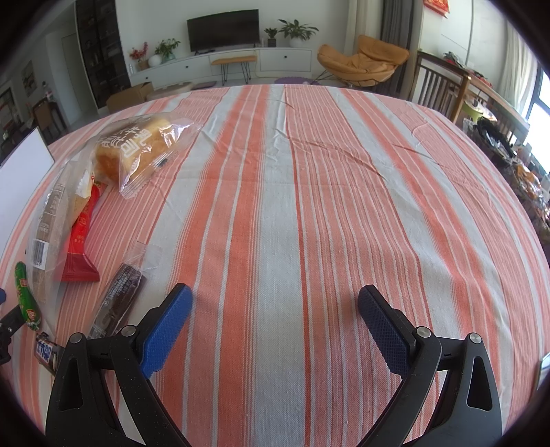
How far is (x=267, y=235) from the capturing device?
0.136 meters

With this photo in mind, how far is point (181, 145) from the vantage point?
0.209 m

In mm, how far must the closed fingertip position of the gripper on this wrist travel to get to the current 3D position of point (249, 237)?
34

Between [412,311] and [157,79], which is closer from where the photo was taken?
[412,311]

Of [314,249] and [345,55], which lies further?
[345,55]

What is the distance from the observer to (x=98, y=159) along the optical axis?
151mm

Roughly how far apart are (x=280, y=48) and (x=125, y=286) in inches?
103.66

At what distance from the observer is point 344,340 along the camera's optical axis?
0.095 meters

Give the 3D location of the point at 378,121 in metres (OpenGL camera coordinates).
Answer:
(0.155, 0.152, -0.250)

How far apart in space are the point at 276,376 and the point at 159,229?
0.125 metres

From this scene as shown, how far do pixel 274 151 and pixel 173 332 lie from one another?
0.561 ft

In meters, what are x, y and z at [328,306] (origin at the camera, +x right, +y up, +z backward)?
(0.031, -0.044, -0.108)

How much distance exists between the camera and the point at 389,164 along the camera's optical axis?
184 mm

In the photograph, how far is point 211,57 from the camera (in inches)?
70.89

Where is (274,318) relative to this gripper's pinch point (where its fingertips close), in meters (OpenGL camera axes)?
(0.000, -0.012, 0.025)

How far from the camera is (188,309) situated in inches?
4.05

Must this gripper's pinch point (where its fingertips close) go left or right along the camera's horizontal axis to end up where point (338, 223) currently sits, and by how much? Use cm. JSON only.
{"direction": "right", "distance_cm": 4.4}

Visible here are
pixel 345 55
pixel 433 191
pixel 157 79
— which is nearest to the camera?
pixel 433 191

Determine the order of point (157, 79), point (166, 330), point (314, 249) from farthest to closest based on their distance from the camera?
point (157, 79) > point (314, 249) > point (166, 330)

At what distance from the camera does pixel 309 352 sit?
0.093 metres

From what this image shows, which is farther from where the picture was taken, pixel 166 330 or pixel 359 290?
pixel 359 290

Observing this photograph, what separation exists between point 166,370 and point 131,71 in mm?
3324

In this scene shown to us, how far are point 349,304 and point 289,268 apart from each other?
41mm

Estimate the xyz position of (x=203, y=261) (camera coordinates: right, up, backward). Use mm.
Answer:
(-43, -22, -126)

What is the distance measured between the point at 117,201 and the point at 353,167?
0.740 feet

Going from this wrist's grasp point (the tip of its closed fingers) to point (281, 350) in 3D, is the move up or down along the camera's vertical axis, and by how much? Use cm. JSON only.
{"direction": "down", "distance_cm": 2.6}

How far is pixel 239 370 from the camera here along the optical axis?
8.8 cm
